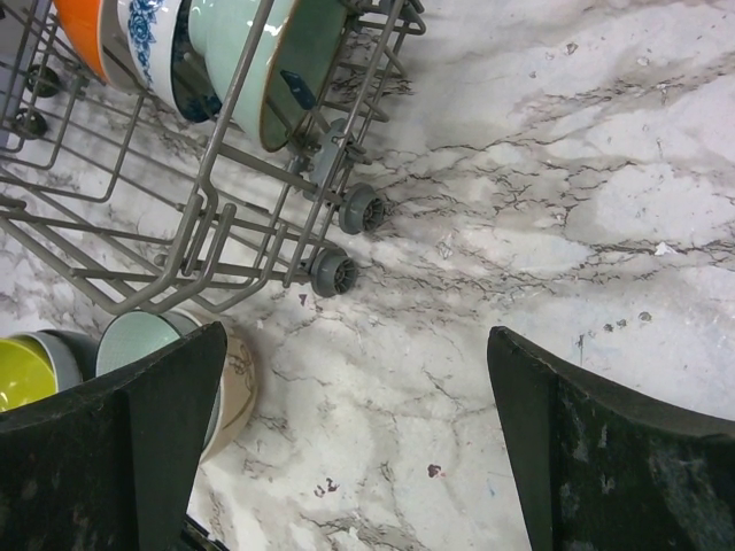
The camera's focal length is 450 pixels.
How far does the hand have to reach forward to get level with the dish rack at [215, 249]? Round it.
6 centimetres

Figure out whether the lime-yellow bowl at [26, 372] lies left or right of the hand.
Left

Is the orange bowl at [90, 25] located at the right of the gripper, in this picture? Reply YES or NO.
NO

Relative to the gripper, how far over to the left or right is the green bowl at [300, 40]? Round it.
4 centimetres left

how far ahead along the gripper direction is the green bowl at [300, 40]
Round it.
20 centimetres

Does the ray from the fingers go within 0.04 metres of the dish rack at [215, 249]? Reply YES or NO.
NO

